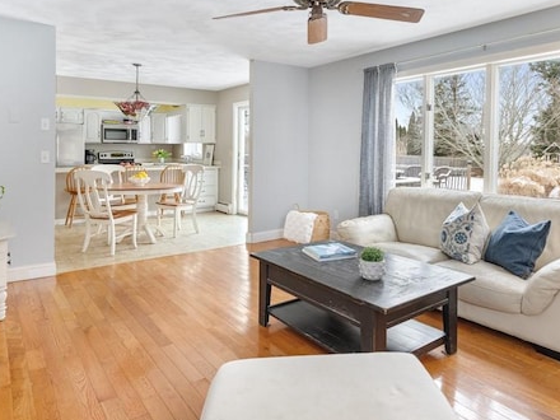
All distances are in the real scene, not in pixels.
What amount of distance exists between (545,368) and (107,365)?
2497mm

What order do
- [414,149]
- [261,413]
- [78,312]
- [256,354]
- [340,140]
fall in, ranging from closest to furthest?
1. [261,413]
2. [256,354]
3. [78,312]
4. [414,149]
5. [340,140]

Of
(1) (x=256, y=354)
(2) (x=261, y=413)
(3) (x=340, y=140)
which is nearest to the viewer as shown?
(2) (x=261, y=413)

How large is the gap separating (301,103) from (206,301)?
3341 millimetres

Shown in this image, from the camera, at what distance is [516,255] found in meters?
2.77

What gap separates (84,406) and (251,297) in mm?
1615

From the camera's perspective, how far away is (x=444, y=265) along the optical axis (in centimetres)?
297

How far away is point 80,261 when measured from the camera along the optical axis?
466 cm

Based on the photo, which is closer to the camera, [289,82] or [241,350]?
[241,350]

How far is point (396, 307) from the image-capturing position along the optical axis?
201 cm

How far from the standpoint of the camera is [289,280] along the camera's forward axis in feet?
8.87

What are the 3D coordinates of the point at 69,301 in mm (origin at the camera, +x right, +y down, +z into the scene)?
(-1683, 725, 3491)

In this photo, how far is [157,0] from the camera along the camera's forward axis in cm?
330

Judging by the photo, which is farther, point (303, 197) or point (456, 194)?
point (303, 197)

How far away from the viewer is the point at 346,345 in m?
2.45

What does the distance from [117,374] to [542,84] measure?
12.4 feet

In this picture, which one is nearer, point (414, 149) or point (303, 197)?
point (414, 149)

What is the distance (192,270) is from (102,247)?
1629mm

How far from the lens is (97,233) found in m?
5.86

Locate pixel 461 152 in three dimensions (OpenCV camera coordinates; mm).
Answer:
(1809, -578, 3974)

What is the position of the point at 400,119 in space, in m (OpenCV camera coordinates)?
(1.38, -1.04, 4.59)

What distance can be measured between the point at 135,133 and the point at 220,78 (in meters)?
2.27

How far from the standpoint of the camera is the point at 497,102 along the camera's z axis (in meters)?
3.64
